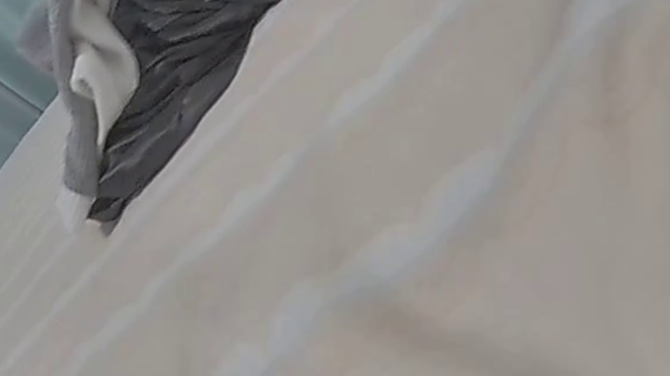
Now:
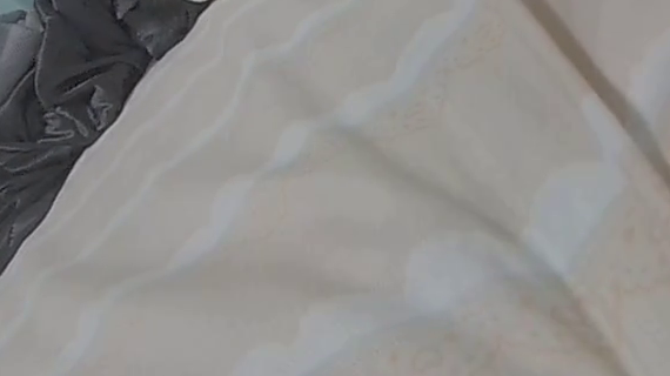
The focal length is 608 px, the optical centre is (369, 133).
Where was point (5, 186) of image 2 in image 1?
[162, 57]
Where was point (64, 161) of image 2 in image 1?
[242, 23]
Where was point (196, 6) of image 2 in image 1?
out of view
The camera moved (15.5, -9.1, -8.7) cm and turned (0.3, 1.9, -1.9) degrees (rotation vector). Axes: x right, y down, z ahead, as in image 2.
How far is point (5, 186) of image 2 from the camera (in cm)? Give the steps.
In image 1: (162, 57)
Lens distortion: too large to triangulate
Depth by eye ≈ 44.6 cm
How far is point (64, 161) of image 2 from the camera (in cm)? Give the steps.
In image 1: (242, 23)
Lens distortion: too large to triangulate
Depth by eye ≈ 45.9 cm
